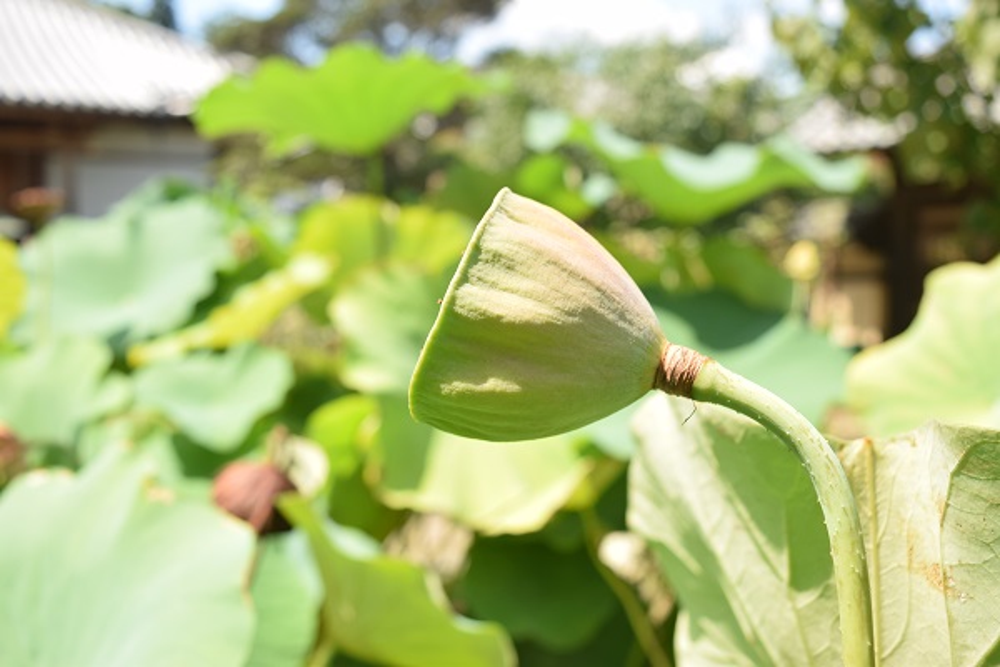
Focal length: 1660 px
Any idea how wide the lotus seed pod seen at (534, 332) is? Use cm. 9.0cm
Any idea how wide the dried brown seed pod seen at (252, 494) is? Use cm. 5.6cm
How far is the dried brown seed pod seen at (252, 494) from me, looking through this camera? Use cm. 106.6cm
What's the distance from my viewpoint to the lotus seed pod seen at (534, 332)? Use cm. 69.7cm
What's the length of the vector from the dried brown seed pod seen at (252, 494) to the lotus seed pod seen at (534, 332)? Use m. 0.421m
